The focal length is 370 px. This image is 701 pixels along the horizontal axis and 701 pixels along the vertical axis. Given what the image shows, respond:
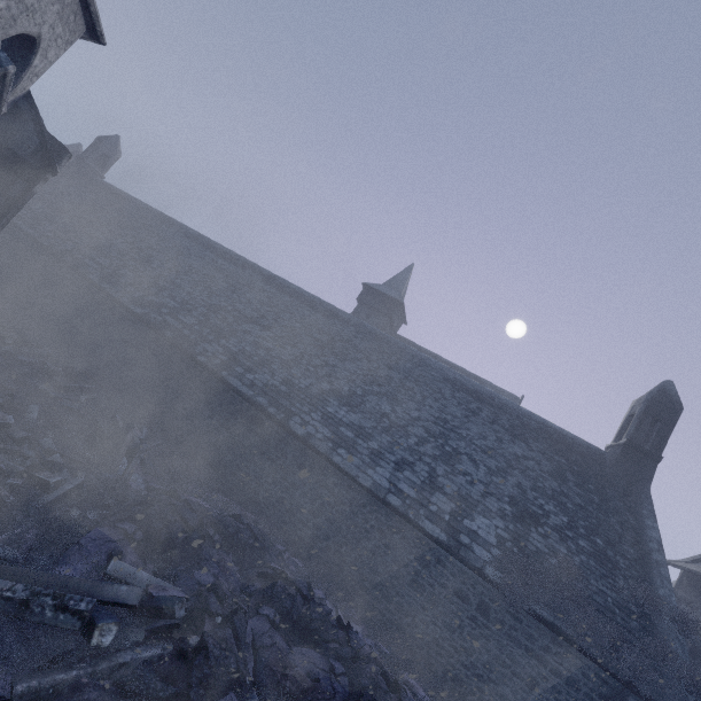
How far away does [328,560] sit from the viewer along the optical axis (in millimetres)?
10384

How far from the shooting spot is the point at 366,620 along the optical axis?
377 inches

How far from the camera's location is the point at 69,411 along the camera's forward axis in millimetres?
10164

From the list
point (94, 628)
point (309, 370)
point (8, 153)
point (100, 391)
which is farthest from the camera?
point (309, 370)

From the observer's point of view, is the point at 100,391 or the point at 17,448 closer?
the point at 17,448

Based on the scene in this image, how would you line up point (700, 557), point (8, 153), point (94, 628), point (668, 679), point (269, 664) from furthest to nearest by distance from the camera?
point (700, 557) > point (668, 679) > point (8, 153) > point (269, 664) > point (94, 628)

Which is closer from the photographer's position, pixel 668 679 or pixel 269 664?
pixel 269 664

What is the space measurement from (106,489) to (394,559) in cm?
730

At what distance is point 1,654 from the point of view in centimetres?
363

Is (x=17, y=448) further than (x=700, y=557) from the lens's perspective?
No

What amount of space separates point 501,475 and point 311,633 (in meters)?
8.42

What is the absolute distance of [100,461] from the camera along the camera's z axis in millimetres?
7871

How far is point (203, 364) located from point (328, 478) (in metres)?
6.26

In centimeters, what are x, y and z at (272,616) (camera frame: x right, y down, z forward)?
(-134, 459, 627)

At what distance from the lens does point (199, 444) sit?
12595 millimetres

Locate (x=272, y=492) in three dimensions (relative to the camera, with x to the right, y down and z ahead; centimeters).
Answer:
(-244, 446, 1144)

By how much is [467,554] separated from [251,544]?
5585mm

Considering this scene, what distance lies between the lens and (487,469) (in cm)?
1256

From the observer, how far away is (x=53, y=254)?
1767 cm

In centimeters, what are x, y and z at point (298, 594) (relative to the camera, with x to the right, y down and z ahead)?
(-101, 478, 712)

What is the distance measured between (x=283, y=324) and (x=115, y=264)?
899 cm

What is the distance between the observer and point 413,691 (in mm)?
7614

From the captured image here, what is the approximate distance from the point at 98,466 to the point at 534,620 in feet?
35.0
